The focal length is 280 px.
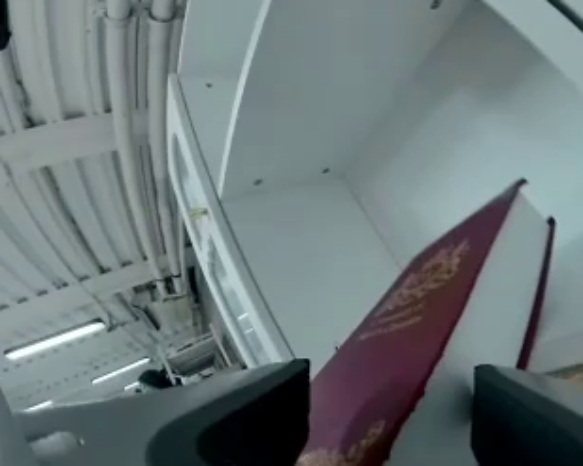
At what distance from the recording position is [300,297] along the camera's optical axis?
406mm

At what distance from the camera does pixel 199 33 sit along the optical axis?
19.25 inches

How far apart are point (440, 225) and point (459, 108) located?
17.0cm

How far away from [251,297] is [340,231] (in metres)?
0.18

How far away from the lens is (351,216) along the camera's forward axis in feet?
1.66

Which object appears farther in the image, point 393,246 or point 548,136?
point 393,246

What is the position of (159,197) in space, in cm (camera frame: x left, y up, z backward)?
(82.9, 21.6, -183.6)

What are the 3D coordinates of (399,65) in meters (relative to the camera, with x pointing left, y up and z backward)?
(-0.127, 0.222, -0.322)

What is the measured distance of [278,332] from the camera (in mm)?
375

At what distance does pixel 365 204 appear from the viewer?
0.51 metres

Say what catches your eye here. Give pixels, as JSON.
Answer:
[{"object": "book", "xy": [423, 338]}]

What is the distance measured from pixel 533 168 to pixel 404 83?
21.8cm

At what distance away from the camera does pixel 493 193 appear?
29.0cm

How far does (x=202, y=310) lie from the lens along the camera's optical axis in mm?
4046

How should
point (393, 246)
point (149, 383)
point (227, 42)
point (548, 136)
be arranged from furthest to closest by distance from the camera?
point (149, 383), point (227, 42), point (393, 246), point (548, 136)

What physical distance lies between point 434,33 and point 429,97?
3.41 inches

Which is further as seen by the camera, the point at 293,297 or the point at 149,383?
the point at 149,383

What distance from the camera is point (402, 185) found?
0.42m
